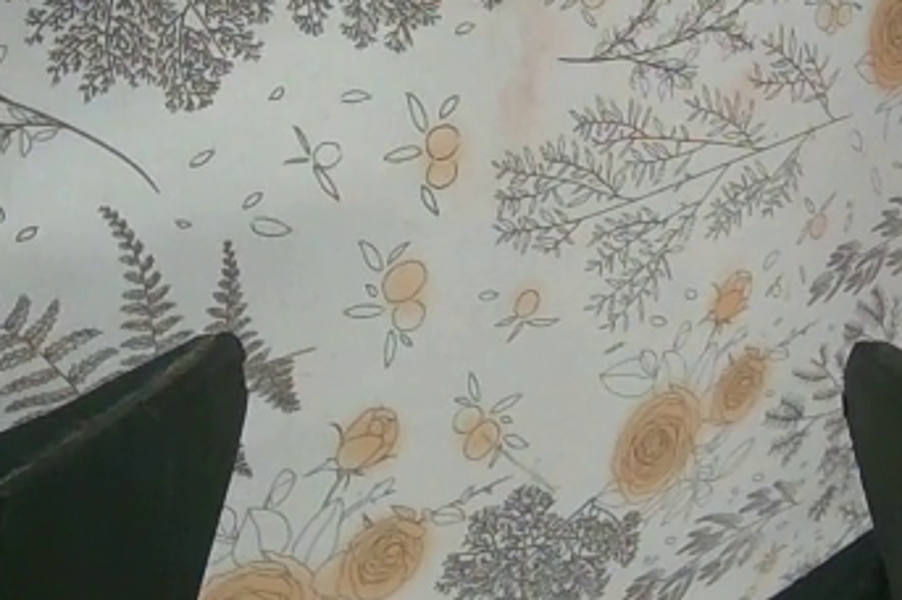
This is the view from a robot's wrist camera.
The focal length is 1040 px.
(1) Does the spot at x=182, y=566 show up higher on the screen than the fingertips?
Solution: No.
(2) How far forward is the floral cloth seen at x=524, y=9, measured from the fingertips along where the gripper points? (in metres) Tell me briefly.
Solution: The approach-axis offset between the TCP and the floral cloth seen at x=524, y=9 is 0.13 m.
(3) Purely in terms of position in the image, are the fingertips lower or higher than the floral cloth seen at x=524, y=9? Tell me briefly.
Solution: In the image, the fingertips appear lower than the floral cloth seen at x=524, y=9.
